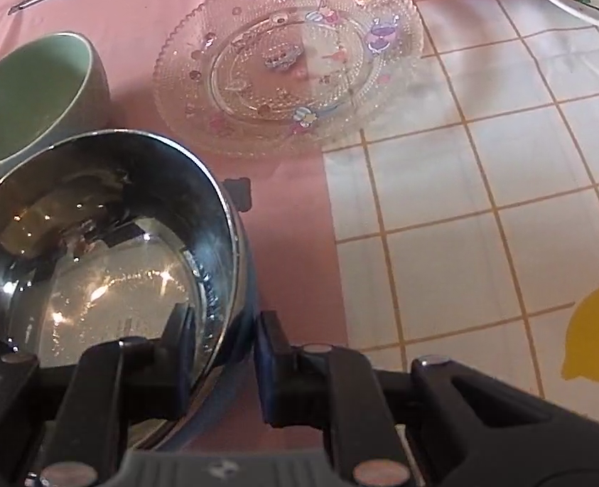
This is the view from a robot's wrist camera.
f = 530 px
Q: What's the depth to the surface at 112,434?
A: 6.6 centimeters
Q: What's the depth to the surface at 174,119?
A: 27.4 centimeters
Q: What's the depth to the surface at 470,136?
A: 23.2 centimeters
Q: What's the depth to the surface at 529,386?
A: 17.7 centimeters
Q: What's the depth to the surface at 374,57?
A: 26.6 centimeters
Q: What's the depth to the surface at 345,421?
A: 7.4 centimeters
